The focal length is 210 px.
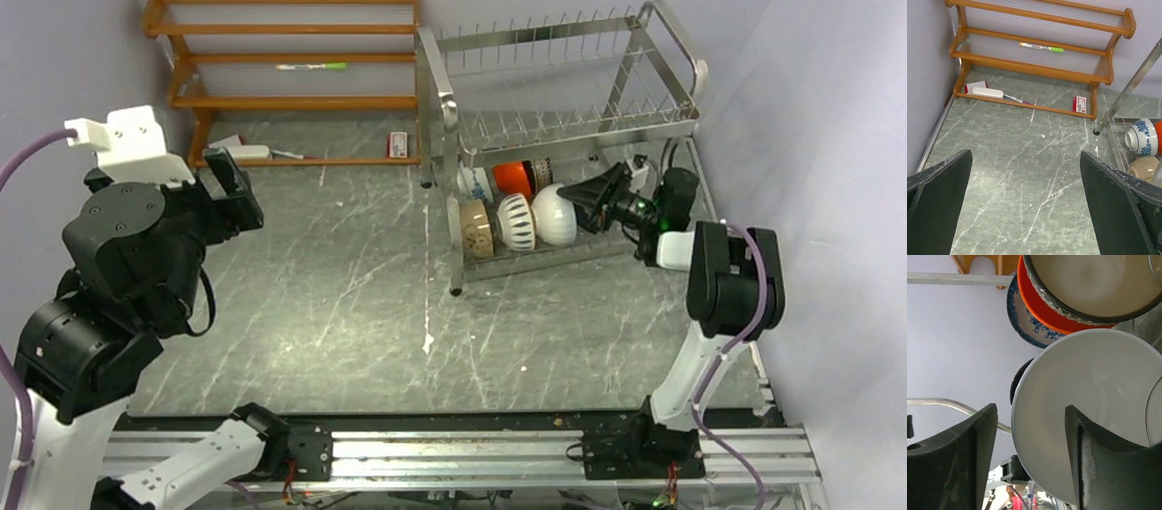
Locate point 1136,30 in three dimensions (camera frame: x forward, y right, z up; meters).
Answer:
(0.640, 0.309, 0.293)

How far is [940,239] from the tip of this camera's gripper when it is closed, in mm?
74

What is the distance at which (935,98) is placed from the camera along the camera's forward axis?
2.056 ft

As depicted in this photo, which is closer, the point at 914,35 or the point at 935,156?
the point at 914,35

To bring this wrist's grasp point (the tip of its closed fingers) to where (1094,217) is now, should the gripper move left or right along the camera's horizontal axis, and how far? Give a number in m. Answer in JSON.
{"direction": "right", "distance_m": 0.039}

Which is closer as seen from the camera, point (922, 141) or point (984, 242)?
point (984, 242)

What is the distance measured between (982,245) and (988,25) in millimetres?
646

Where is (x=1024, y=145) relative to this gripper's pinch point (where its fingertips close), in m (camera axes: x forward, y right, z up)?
(0.504, -0.027, -0.036)

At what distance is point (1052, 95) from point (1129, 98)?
1.024 feet

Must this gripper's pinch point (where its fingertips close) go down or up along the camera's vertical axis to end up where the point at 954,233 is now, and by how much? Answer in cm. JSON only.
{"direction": "down", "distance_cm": 4.2}

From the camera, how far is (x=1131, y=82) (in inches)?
20.11

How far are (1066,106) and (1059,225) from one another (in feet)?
1.321

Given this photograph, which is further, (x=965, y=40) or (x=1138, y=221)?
(x=965, y=40)

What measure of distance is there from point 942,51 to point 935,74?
79mm

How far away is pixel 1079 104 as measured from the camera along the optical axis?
746 millimetres

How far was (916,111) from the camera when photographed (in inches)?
21.18

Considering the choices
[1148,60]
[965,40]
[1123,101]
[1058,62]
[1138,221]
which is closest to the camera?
[1138,221]

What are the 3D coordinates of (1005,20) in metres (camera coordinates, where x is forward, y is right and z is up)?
(0.655, -0.094, 0.340)

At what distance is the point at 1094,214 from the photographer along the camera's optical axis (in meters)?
0.120

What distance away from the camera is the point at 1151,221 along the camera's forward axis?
6.5 centimetres

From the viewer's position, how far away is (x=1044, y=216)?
54.8 centimetres

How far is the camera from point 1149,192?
0.078 metres

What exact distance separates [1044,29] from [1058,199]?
522 mm

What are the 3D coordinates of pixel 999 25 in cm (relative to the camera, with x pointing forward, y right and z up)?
(67.0, -11.3, 33.2)

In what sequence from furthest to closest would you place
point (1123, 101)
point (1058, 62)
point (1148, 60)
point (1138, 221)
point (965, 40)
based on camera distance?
point (1058, 62) → point (965, 40) → point (1123, 101) → point (1148, 60) → point (1138, 221)

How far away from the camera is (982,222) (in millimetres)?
518
